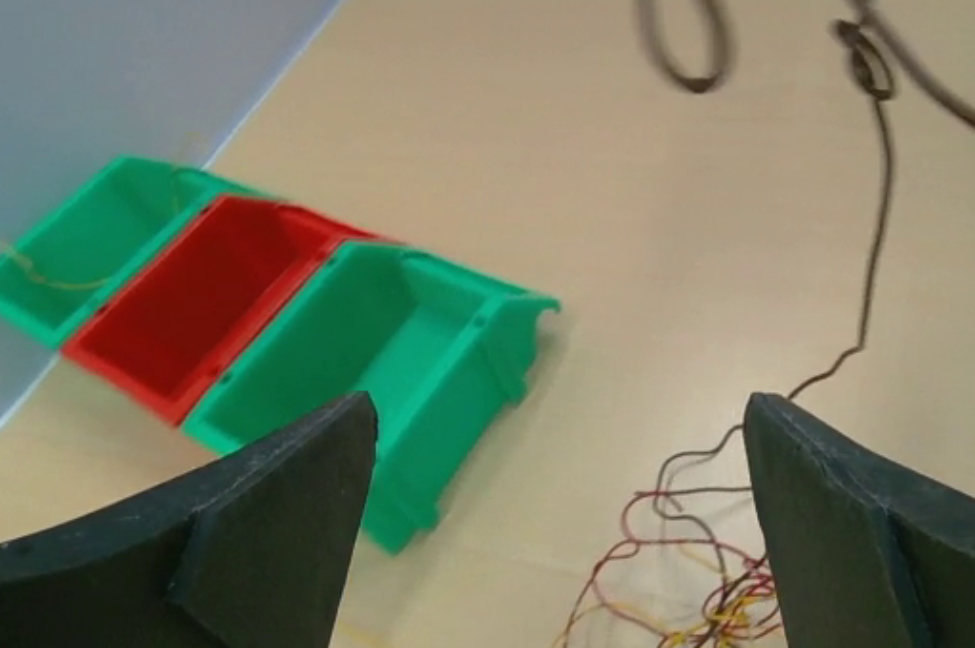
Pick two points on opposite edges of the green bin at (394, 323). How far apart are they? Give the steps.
True size ≈ 13.1 cm
Opposite edges: (280, 314), (482, 431)
Apparent size = √((482 - 280)² + (431 - 314)²) = 233 px
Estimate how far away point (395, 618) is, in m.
0.387
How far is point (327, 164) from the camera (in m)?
0.626
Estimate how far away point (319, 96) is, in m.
0.689
